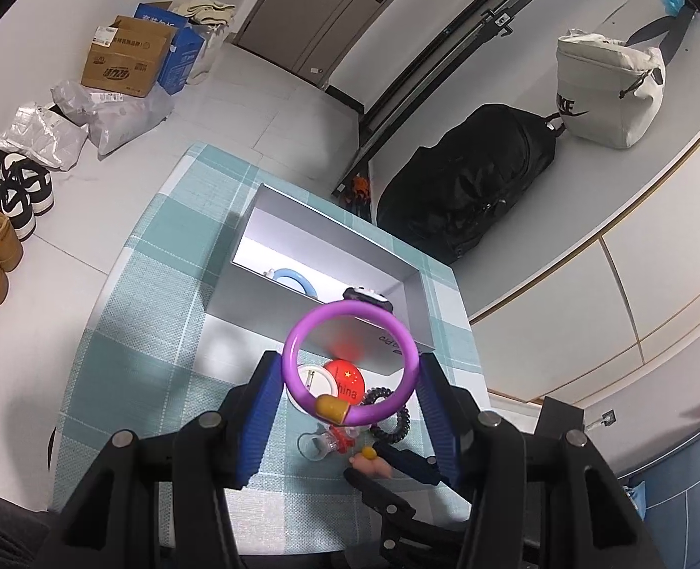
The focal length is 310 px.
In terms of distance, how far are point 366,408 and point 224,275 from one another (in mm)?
124

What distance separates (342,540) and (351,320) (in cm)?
16.6

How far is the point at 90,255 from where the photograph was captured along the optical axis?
0.518 metres

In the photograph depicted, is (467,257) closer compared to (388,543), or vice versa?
(388,543)

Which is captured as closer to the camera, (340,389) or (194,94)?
(340,389)

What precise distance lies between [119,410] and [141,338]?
0.170 ft

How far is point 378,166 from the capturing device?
1388 millimetres

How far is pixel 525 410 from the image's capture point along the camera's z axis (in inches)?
46.83

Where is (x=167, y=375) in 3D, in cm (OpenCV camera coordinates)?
(-11.8, 5.9, 16.8)

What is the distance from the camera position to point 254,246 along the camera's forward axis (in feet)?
0.915

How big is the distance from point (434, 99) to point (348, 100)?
1.267 m

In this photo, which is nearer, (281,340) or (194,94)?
(281,340)

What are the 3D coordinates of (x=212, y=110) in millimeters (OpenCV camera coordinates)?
(-596, -758, 1091)

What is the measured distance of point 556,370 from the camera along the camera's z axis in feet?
2.791

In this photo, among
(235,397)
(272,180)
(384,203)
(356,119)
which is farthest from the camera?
(356,119)

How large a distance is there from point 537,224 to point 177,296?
61.0 cm

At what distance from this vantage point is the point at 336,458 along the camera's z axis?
0.207 meters

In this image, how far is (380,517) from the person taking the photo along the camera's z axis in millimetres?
191

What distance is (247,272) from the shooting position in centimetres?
18.1

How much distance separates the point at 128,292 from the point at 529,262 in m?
0.608

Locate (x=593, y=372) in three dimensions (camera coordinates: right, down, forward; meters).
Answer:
(0.976, 0.351, 0.915)

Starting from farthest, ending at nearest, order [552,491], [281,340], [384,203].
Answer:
1. [384,203]
2. [281,340]
3. [552,491]

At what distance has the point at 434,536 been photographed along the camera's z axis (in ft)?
0.461
